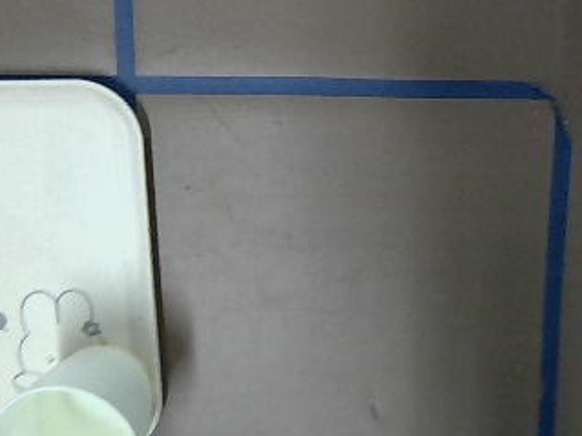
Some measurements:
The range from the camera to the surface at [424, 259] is 48 cm.
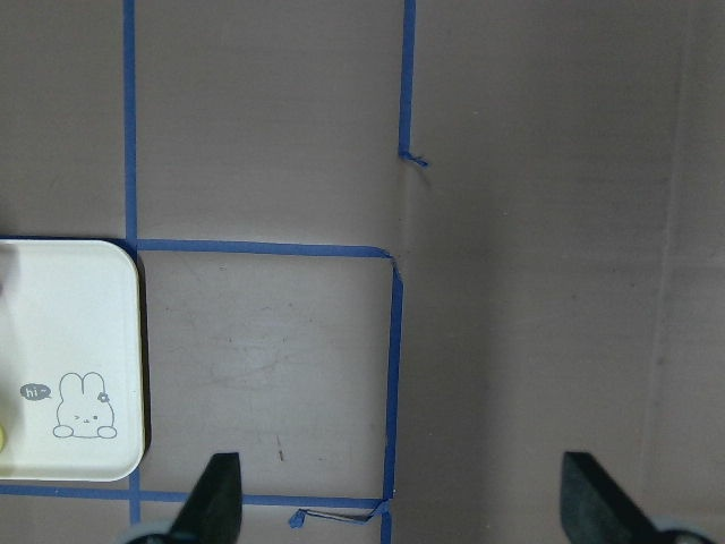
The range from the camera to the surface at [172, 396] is 49 cm.
